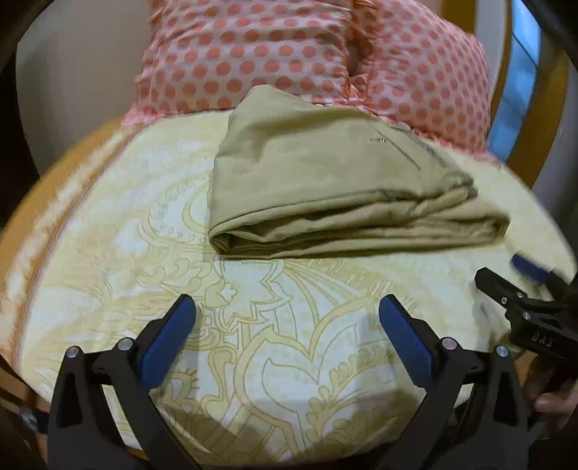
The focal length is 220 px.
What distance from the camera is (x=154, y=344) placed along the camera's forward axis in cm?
6.6

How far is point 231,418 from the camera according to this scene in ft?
0.25

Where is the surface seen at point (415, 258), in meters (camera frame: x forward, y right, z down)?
(0.152, 0.099, 0.017)

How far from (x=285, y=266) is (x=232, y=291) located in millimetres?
36

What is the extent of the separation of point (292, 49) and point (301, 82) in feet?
0.25

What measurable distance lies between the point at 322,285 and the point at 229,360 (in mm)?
69

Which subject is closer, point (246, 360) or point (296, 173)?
point (246, 360)

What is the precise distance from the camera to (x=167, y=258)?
13.3 centimetres

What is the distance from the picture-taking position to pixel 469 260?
15.6 cm

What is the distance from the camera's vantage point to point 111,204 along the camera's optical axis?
163 mm

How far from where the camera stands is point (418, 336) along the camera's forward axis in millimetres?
70

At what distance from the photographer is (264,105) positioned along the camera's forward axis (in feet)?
0.74

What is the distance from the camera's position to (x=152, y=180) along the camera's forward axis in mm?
188

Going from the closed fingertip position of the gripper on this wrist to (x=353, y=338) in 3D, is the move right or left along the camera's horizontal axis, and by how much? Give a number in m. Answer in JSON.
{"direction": "right", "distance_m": 0.036}

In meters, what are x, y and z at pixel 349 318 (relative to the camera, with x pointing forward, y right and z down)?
(0.118, 0.035, 0.047)

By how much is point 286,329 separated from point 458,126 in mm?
575

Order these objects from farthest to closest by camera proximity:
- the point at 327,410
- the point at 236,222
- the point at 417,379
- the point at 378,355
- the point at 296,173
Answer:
the point at 296,173, the point at 236,222, the point at 378,355, the point at 327,410, the point at 417,379

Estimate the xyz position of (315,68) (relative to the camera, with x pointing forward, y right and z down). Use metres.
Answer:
(0.339, 0.053, -0.327)

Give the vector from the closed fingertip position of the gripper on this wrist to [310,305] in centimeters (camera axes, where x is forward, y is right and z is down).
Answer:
(-0.8, 1.3, 0.4)

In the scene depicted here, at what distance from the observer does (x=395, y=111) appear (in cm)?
38.4

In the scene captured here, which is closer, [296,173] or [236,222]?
[236,222]

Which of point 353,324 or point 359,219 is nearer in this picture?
point 353,324

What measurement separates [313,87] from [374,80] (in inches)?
6.37

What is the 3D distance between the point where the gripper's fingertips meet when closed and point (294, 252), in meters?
0.03

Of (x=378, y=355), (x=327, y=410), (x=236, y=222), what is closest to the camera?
(x=327, y=410)

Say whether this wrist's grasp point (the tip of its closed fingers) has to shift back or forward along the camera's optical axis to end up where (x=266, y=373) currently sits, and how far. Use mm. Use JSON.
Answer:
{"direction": "back", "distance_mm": 36}

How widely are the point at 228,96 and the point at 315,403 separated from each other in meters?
0.46
